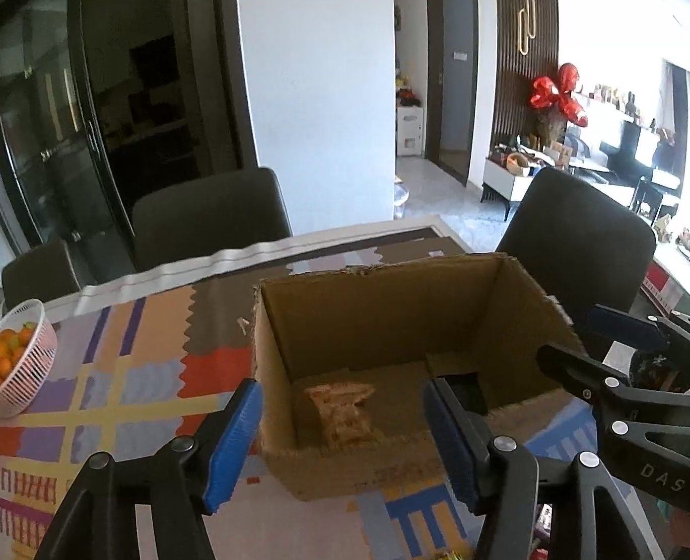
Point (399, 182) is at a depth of 202.5 centimeters.
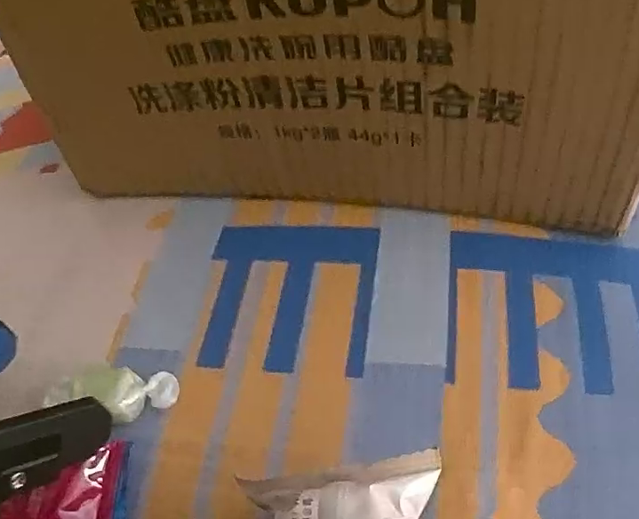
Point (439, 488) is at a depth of 13.3 centimeters.
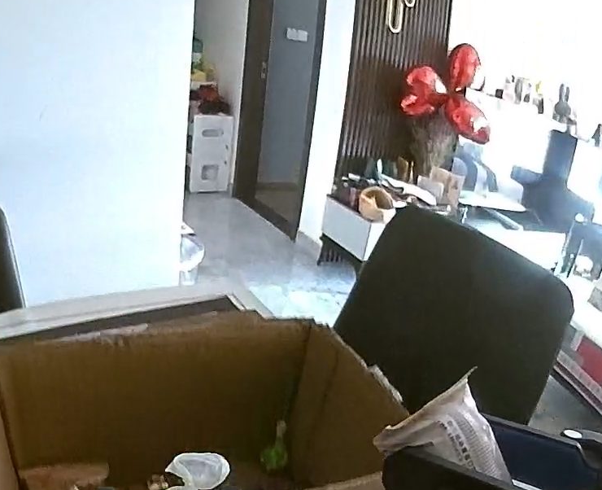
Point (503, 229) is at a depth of 304.5 centimeters.
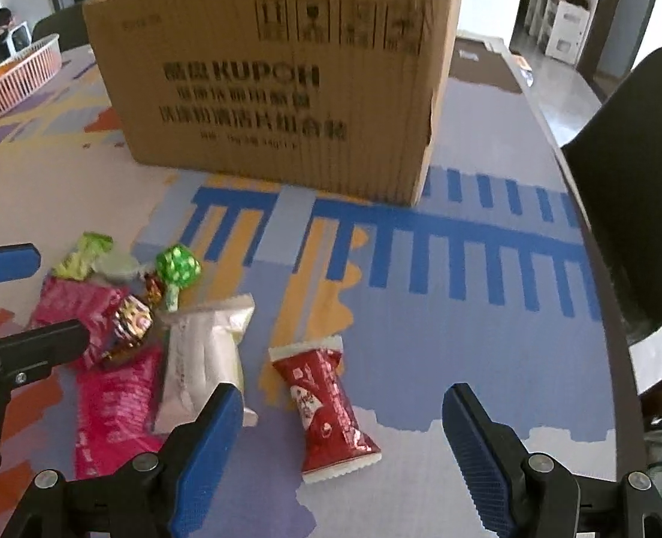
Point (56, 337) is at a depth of 11.1 centimeters.
